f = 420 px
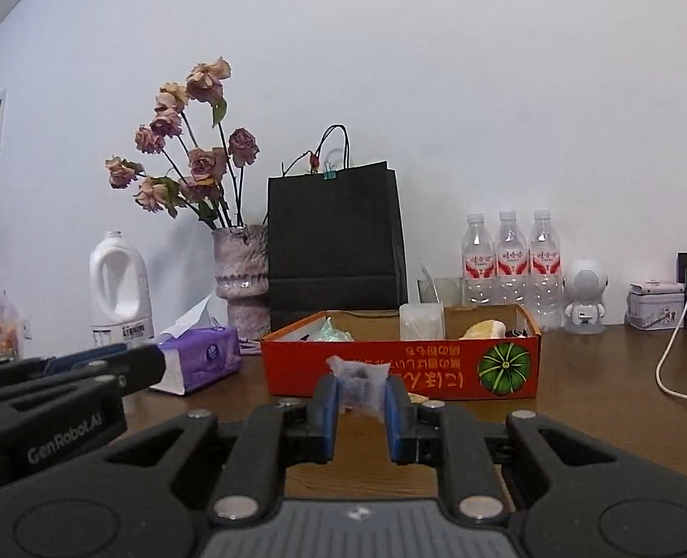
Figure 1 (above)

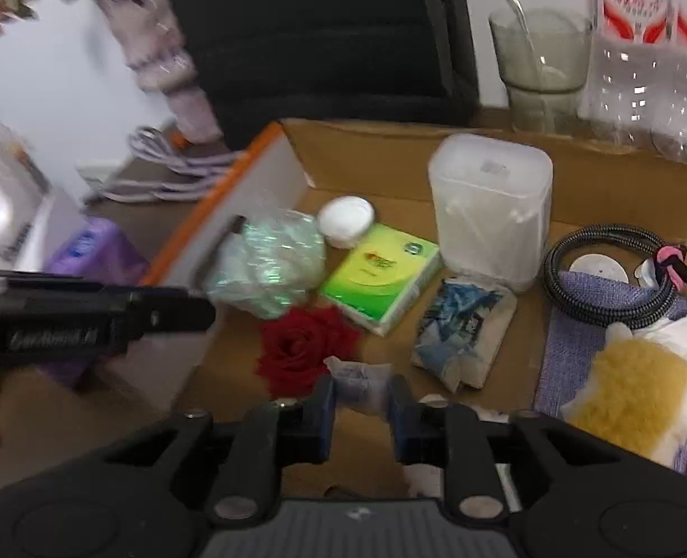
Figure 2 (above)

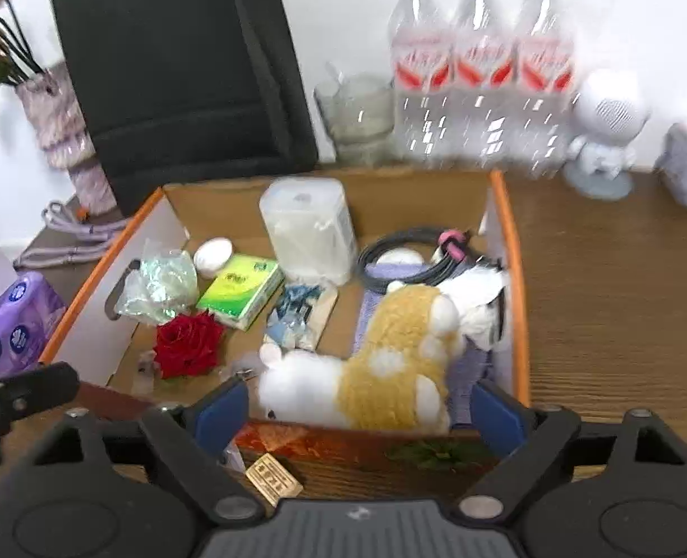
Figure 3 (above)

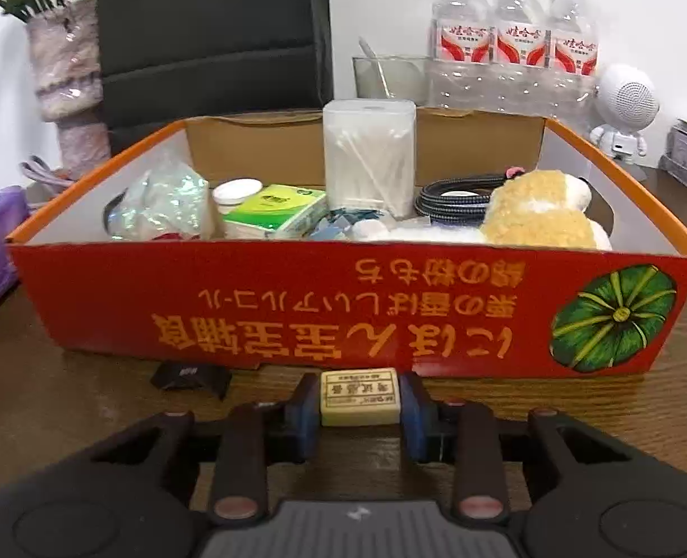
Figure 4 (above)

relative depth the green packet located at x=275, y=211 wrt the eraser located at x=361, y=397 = 5 inches
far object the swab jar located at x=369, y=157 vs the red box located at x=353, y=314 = The swab jar
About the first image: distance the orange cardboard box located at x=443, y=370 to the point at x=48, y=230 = 59 inches
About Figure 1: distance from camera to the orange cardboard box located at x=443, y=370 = 17 inches
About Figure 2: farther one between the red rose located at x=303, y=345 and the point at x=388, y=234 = The point at x=388, y=234
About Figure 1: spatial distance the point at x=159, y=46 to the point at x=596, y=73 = 45 inches
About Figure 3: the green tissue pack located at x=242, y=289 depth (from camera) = 13 inches
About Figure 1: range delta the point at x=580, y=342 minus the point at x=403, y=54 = -7 inches
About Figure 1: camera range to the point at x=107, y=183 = 44 inches
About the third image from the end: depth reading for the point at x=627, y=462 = 2 inches
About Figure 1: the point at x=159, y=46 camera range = 40 inches
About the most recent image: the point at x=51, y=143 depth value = 22 inches
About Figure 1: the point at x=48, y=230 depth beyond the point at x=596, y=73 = 25 inches
